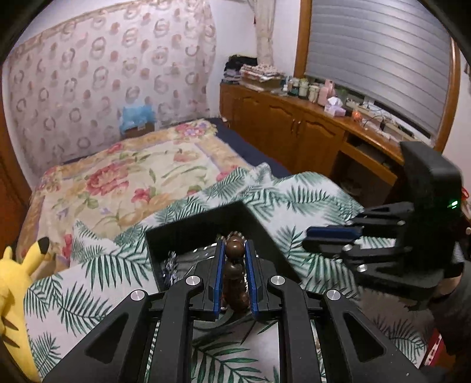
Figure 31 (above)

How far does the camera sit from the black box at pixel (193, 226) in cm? ~21.4 cm
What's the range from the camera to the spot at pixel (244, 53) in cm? ~160.7 cm
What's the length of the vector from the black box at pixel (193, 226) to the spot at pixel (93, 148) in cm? ~193.4 cm
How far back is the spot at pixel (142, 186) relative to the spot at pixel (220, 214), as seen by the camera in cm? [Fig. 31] ~52.7 cm
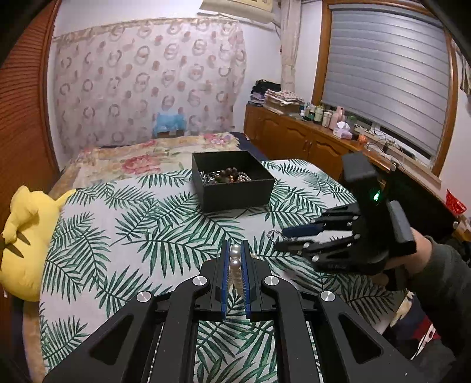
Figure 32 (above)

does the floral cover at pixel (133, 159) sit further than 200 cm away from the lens No
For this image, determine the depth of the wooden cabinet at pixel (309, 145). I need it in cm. ~142.4 cm
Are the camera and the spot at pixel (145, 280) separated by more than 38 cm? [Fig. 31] No
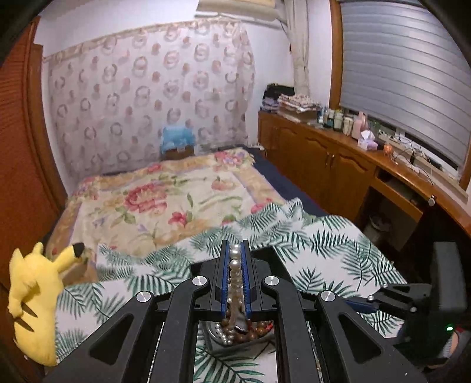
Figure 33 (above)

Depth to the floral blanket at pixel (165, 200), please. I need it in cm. ~91.9 cm
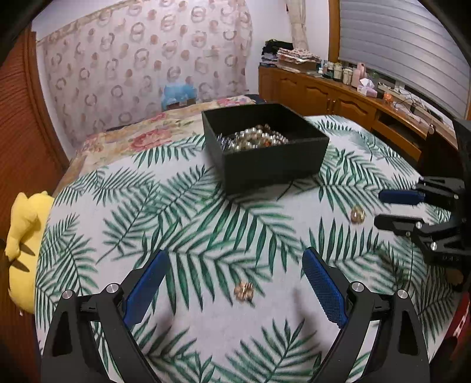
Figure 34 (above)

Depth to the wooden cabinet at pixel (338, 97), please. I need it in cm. ~104.6 cm
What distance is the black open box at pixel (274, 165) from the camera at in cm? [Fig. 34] ~18.5 cm
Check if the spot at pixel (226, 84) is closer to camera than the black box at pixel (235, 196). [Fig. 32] No
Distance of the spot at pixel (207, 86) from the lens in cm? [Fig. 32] ~179.0 cm
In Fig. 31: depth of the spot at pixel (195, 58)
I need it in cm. ~142.5 cm
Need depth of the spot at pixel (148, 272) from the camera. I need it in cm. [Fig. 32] ~20.1 cm
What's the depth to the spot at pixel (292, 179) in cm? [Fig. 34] ~21.1 cm
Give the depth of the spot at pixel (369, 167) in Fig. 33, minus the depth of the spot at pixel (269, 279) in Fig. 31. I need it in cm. 86.7 cm
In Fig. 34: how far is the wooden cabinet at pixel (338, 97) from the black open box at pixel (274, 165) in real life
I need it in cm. ~135.9 cm
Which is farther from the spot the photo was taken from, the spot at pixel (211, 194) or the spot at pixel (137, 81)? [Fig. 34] The spot at pixel (137, 81)
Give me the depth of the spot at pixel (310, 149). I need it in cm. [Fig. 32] ~143.2 cm
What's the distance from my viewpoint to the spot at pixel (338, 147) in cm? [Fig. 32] ~117.7 cm
